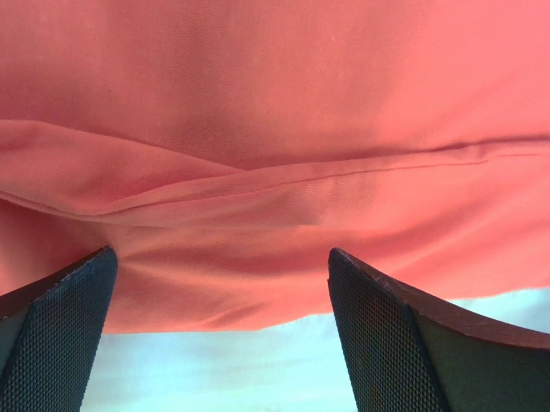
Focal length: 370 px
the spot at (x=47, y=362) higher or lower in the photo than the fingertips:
lower
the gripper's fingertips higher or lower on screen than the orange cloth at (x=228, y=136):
lower
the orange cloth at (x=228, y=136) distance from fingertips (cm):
4.8
